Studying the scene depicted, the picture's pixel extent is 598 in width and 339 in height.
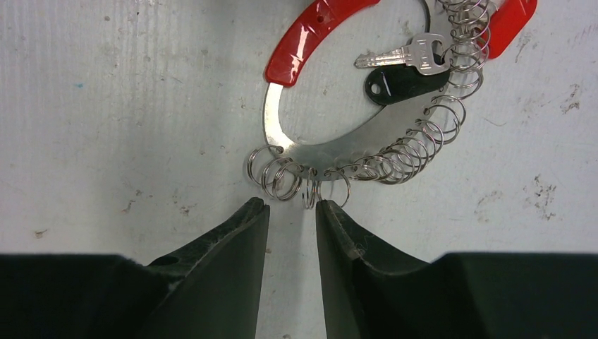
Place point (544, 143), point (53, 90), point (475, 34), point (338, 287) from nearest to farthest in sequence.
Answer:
point (338, 287) < point (53, 90) < point (475, 34) < point (544, 143)

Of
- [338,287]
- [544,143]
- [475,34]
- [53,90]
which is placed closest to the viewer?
[338,287]

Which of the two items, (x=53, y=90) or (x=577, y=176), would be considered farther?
(x=577, y=176)

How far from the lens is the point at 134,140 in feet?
0.509

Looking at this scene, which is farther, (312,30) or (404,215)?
(404,215)

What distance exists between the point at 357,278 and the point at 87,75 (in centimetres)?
15.7

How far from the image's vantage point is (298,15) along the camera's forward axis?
161 mm

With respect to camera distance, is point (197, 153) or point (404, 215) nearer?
point (197, 153)

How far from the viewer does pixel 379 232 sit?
0.195 meters

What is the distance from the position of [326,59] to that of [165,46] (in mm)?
83

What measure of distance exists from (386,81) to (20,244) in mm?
211

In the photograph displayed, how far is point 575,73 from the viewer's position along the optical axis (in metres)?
0.205

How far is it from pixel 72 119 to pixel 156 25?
0.061 meters

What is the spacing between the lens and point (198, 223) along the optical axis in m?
0.170

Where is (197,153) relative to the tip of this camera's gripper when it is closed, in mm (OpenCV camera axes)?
(-50, -26, 14)

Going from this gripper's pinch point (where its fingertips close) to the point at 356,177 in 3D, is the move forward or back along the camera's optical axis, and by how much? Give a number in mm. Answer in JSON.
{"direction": "forward", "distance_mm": 35}

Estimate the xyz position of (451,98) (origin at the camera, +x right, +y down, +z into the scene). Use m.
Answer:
(0.096, -0.043, 0.188)

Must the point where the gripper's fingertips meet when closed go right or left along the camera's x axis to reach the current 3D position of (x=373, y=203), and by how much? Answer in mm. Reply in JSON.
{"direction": "right", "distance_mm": 51}

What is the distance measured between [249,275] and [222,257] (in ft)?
0.087

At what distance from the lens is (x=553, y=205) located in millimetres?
222

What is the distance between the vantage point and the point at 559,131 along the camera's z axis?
0.211m

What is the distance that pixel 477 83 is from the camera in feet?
0.625

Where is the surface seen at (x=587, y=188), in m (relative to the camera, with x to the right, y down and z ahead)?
(0.217, 0.014, 0.226)

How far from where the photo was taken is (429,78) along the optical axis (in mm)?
178

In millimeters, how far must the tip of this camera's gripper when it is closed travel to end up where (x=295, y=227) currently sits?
37

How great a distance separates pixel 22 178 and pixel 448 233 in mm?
248

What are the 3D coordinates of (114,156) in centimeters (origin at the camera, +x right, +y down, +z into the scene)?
(-9.3, -0.6, 15.5)
